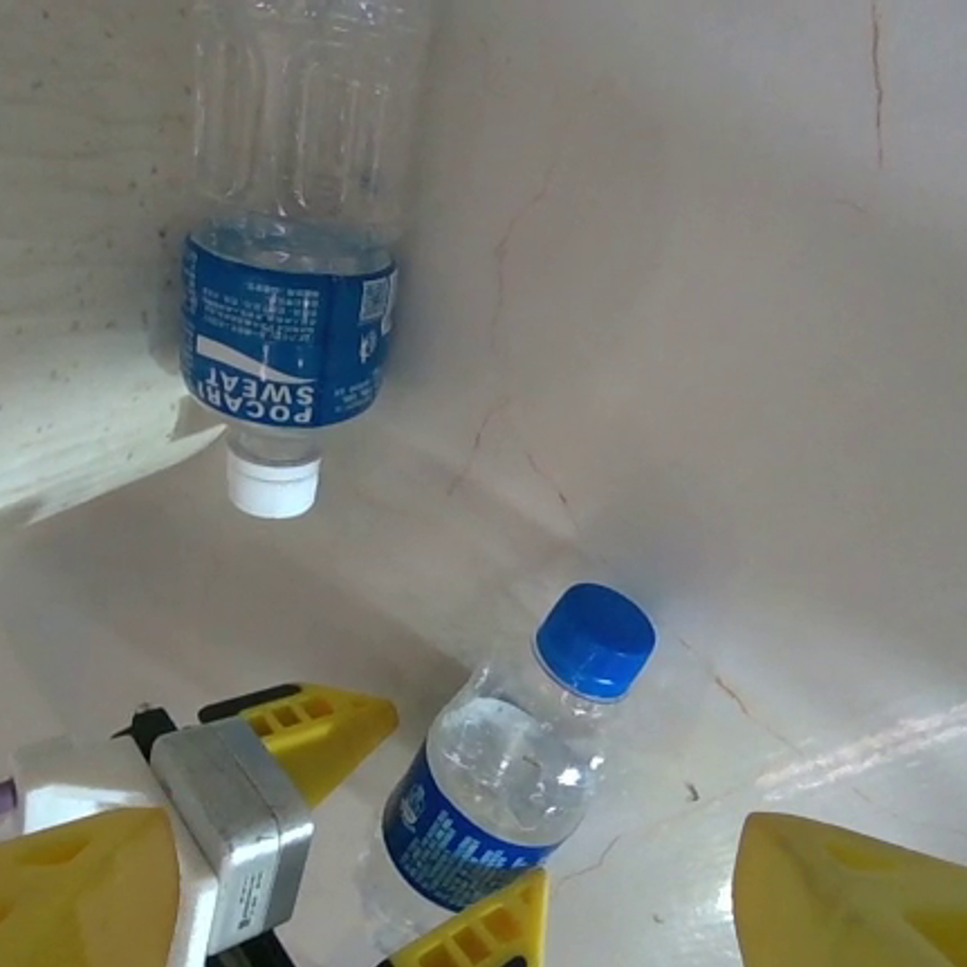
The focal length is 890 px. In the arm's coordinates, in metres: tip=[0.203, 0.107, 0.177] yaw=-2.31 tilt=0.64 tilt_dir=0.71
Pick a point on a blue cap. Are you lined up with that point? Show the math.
Blue cap: at (595, 638)
Going straight down, the gripper lands at: (858, 466)
Error right in the image: about -0.052 m
Error up in the image: about -0.050 m
Image right, in the arm's axes = (cos(yaw), sin(yaw)) = (cos(-2.31), sin(-2.31)) = (-0.674, -0.739)
Image up, in the arm's axes = (-sin(yaw), cos(yaw)) = (0.739, -0.674)
Move = error right * image right + error up * image up = -0.052 * (-0.674, -0.739) + (-0.050) * (0.739, -0.674) = (-0.002, 0.072) m
Goal = tip + move = (0.203, 0.107) + (-0.002, 0.072) = (0.201, 0.179) m
Length of the move = sqrt((-0.002)^2 + 0.072^2) = 0.072 m
Lined up (within 0.02 m)? 0.072 >= 0.02, so no
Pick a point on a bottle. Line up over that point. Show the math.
Bottle: at (306, 84)
Going straight down, the gripper lands at: (858, 466)
Error right in the image: about -0.129 m
Error up in the image: about 0.088 m
Image right, in the arm's axes = (cos(yaw), sin(yaw)) = (cos(-2.31), sin(-2.31)) = (-0.674, -0.739)
Image up, in the arm's axes = (-sin(yaw), cos(yaw)) = (0.739, -0.674)
Move = error right * image right + error up * image up = -0.129 * (-0.674, -0.739) + 0.088 * (0.739, -0.674) = (0.152, 0.036) m
Goal = tip + move = (0.203, 0.107) + (0.152, 0.036) = (0.355, 0.143) m
Length of the move = sqrt(0.152^2 + 0.036^2) = 0.156 m
Lined up before moving (within 0.02 m)? 0.156 >= 0.02, so no
